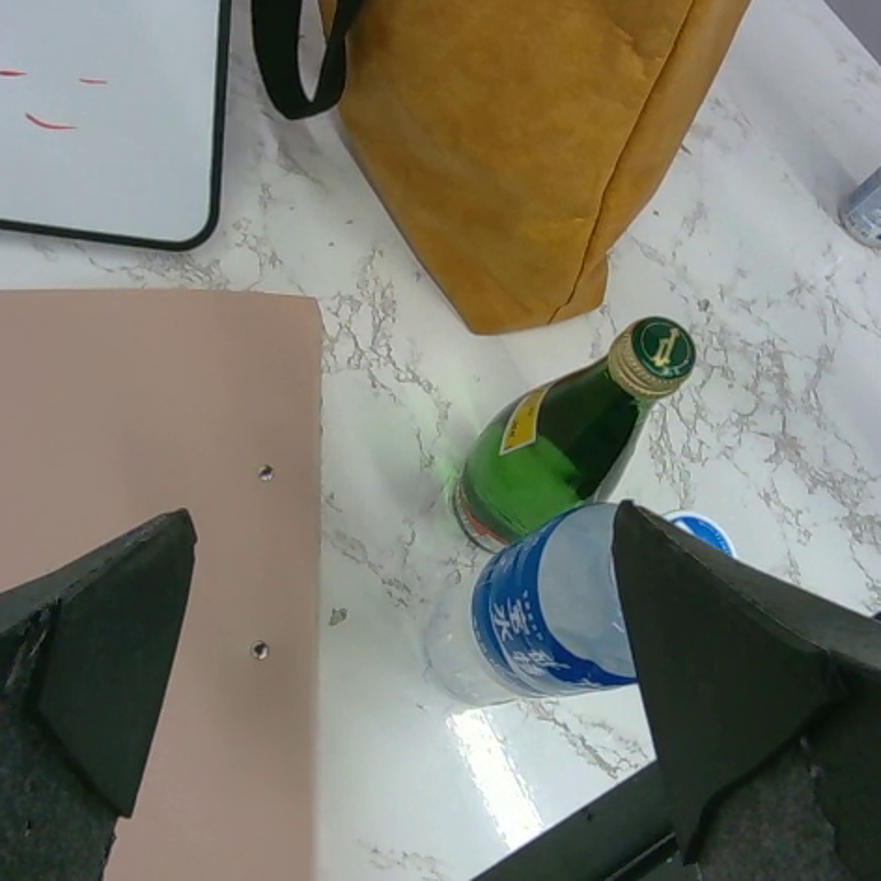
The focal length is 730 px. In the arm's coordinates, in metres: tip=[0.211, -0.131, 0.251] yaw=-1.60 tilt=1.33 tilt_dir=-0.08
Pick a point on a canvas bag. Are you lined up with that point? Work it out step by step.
Canvas bag: pixel (516, 114)
Spot straight below the gripper: (314, 674)
Offset right in the image ≈ 0.072 m
Offset up in the image ≈ 0.240 m
Image right, in the arm's axes = (cos(yaw), sin(yaw)) = (cos(-1.60), sin(-1.60)) = (-0.029, -1.000)
Image up, in the arm's axes = (-sin(yaw), cos(yaw)) = (1.000, -0.029)
Move = offset right × image right + offset up × image up = 0.072 × (-0.029, -1.000) + 0.240 × (1.000, -0.029) = (0.238, -0.079) m
Goal = tip + move = (0.211, -0.131) + (0.238, -0.079) = (0.449, -0.210) m
Length of the move = √(0.238² + (-0.079)²) = 0.251 m
Lined up (within 0.02 m)? 0.251 ≥ 0.02, so no
